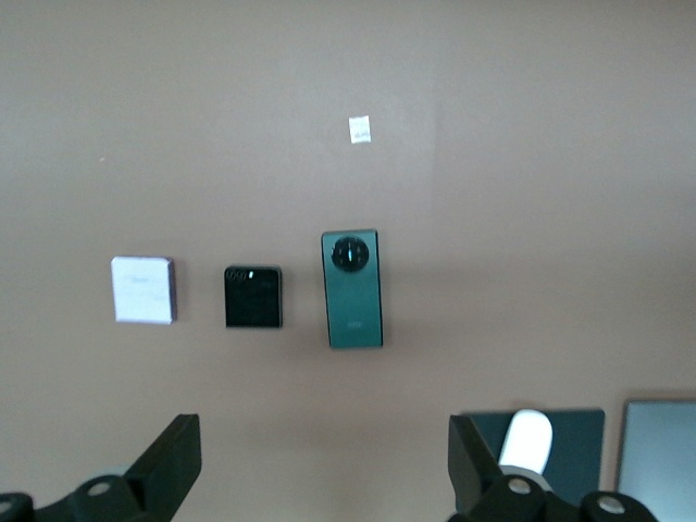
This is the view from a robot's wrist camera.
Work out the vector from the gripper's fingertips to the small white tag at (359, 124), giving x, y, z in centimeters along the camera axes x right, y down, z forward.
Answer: (2.0, -23.6, 35.3)
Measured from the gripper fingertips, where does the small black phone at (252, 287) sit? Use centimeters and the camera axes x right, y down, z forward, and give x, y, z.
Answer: (-11.7, -3.4, 38.2)
